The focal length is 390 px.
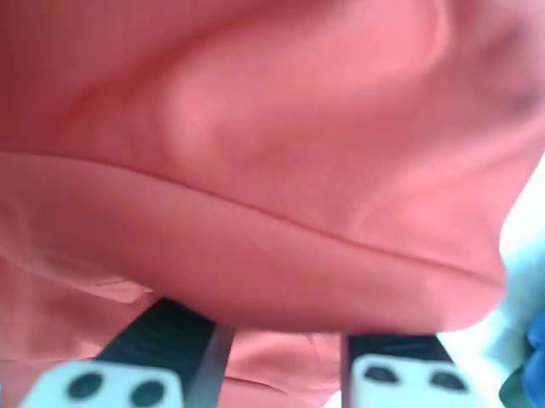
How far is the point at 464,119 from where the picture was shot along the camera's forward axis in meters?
0.10

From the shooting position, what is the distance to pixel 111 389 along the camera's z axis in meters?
0.07

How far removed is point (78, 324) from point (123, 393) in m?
0.08

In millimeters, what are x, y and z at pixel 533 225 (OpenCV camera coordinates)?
(81, 8, 118)

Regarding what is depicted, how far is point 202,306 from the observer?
4.27 inches

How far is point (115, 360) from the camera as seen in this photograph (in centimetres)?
8.1

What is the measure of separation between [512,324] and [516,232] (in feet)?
0.13

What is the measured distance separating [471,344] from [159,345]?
0.12 metres

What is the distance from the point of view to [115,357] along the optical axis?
8.2 centimetres

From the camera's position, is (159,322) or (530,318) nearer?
(159,322)

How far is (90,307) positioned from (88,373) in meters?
0.07

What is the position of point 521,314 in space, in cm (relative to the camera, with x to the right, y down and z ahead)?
(8.8, 4.0, 13.4)

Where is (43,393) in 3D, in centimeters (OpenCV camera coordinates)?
(-4.0, 3.5, 6.9)

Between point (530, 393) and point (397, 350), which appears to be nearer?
point (397, 350)

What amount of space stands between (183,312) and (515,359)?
126mm

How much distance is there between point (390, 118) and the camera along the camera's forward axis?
10.3cm

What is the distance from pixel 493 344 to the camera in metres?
0.14

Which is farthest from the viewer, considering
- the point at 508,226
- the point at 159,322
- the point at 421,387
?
the point at 508,226

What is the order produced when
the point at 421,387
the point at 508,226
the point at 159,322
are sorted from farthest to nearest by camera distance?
the point at 508,226 → the point at 159,322 → the point at 421,387

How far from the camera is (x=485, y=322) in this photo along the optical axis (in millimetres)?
137

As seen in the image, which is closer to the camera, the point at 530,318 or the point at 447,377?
the point at 447,377

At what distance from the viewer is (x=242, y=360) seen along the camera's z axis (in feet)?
0.47

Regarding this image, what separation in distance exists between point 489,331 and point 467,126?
82mm
